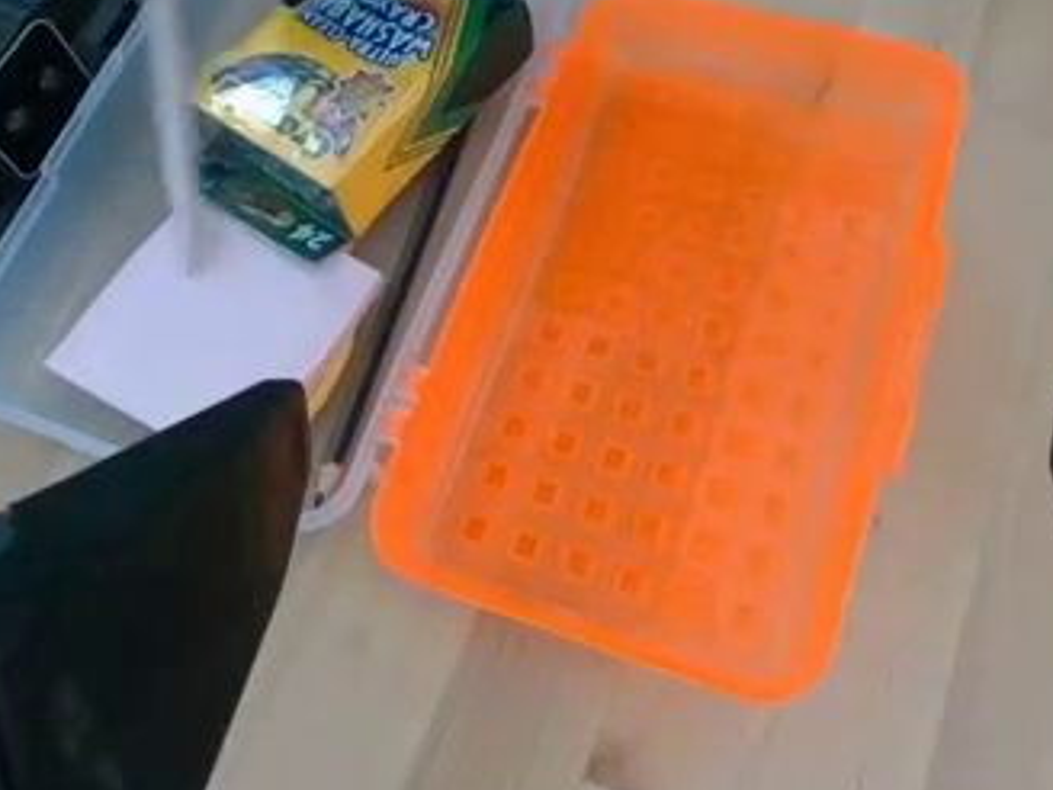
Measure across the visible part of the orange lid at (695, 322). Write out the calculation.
Physical span ≈ 22.0 cm
Edge pixels: (581, 639), (803, 23)
Span in the image = sqrt((803 - 581)^2 + (639 - 23)^2) = 655 px
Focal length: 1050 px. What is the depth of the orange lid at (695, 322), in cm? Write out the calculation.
Distance = focal length * physical span / span in the image = 1050 * 22.0 / 655 = 35.3 cm
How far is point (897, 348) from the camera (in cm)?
35.4
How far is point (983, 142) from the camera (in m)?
0.395
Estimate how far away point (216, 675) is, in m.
0.094
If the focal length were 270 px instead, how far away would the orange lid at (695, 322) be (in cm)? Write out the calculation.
Distance = focal length * physical span / span in the image = 270 * 22.0 / 655 = 9.1 cm
